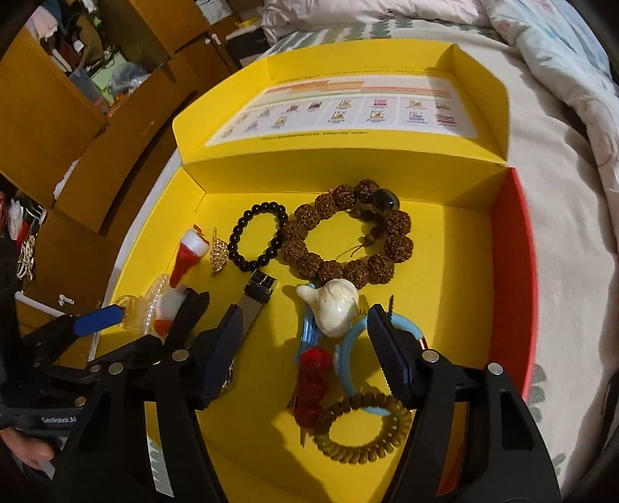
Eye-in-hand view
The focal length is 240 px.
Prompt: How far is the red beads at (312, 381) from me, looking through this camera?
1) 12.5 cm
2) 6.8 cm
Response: 1) 12.5 cm

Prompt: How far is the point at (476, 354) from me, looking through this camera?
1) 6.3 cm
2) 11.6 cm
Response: 2) 11.6 cm

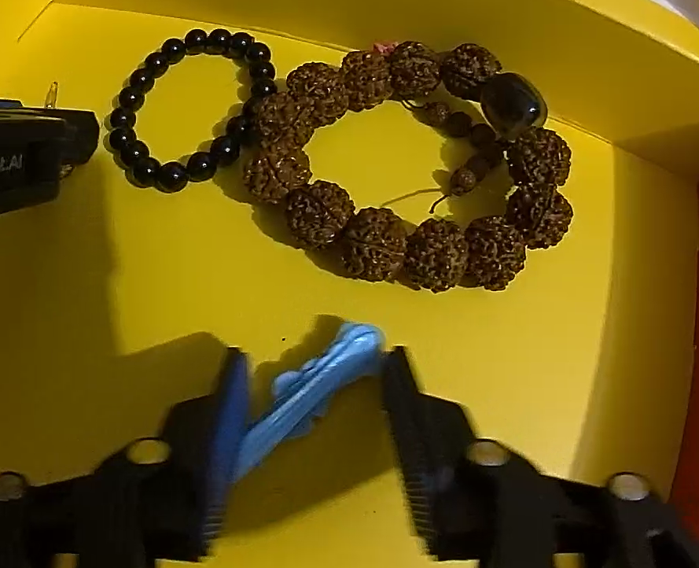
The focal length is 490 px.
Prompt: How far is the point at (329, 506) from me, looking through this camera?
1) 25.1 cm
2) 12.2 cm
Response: 2) 12.2 cm

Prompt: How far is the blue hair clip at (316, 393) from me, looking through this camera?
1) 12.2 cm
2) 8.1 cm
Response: 1) 12.2 cm

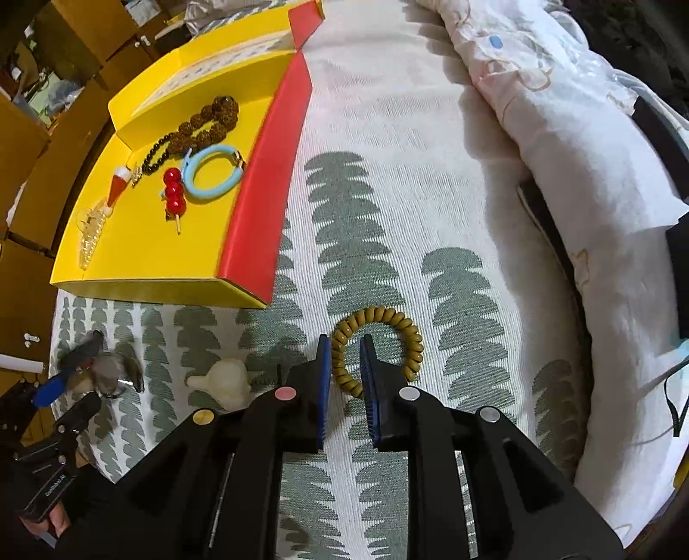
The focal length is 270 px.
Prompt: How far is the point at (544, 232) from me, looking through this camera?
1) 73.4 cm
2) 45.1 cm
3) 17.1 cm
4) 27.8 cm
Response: 3) 17.1 cm

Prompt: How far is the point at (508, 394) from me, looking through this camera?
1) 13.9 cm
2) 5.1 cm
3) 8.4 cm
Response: 1) 13.9 cm

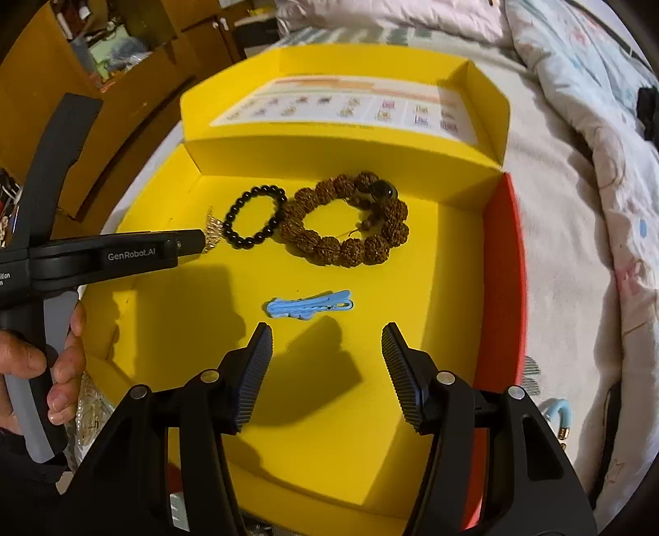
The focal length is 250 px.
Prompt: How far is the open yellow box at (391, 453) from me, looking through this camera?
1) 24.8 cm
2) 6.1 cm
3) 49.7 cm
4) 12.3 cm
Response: 4) 12.3 cm

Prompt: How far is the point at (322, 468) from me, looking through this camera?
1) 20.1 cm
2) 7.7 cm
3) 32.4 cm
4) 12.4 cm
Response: 4) 12.4 cm

